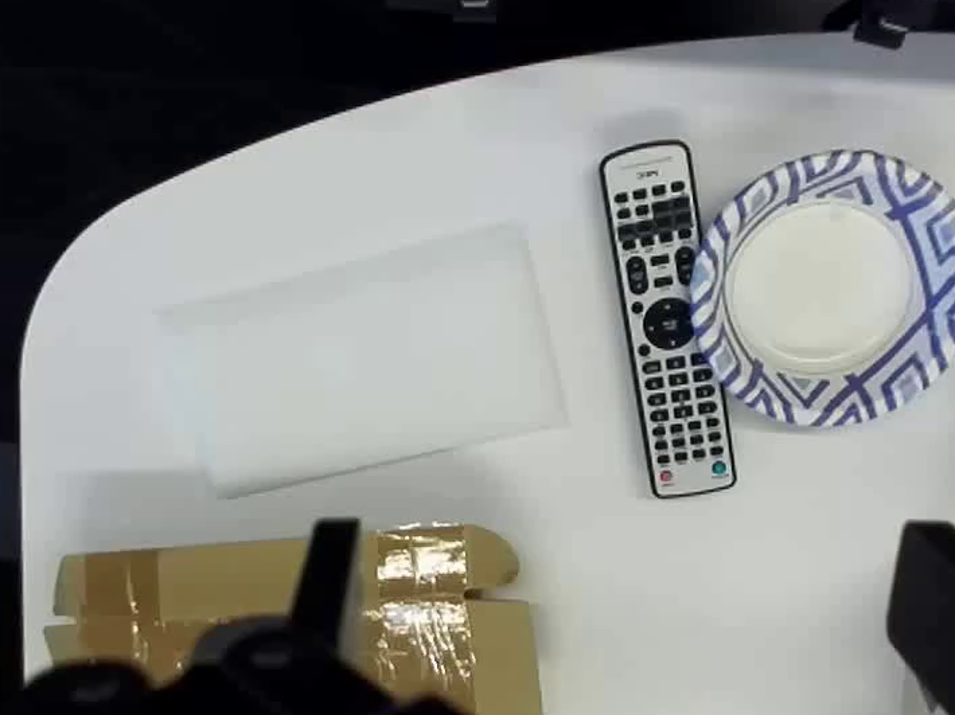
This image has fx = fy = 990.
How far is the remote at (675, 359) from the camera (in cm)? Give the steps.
True size ~ 20.4 cm
Edges: (642, 145), (697, 494)
Size in pixels = sqrt((697 - 642)**2 + (494 - 145)**2) = 353 px
Distance = focal length * true size / size in pixels = 990 * 20.4 / 353 = 57.2 cm
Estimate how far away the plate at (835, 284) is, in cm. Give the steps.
True size ~ 14.9 cm
Edges: (835, 151), (835, 425)
Size in pixels = 425 - 151 = 274 px
Distance = focal length * true size / size in pixels = 990 * 14.9 / 274 = 53.8 cm
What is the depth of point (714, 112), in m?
0.548
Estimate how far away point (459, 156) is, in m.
0.571
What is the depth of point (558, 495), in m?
0.618
